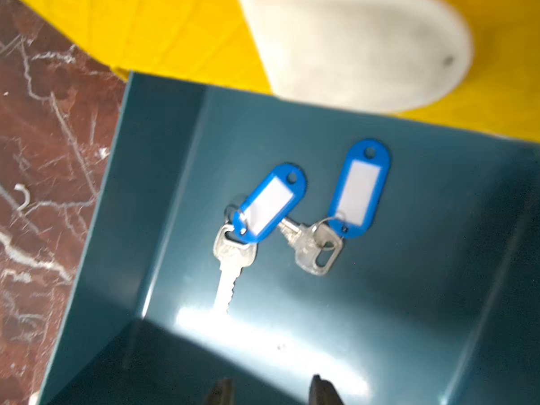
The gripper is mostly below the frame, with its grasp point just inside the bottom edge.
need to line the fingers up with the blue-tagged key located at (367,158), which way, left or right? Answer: Right.
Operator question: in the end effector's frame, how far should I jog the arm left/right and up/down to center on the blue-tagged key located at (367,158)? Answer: 5 centimetres right and 4 centimetres up.
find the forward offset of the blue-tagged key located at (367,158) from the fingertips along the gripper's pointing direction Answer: 9 centimetres.
